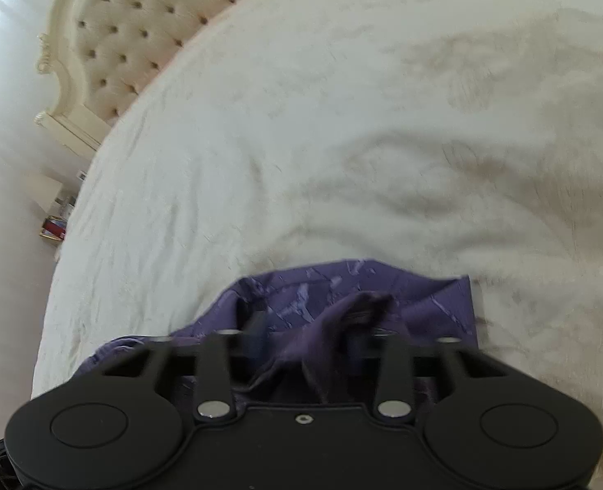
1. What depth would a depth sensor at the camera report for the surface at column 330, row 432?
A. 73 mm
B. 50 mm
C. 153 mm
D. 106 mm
B.
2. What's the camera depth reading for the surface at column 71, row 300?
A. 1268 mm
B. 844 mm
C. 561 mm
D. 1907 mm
C.
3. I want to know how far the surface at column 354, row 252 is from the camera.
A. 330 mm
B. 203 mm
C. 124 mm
B.
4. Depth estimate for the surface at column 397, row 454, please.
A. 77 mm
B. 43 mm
B.
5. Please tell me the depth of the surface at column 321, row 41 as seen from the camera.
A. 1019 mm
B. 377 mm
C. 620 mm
B.
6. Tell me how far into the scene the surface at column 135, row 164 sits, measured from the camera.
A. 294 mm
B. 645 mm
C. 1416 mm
B.
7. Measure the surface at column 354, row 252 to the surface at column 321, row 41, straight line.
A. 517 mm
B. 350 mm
B.
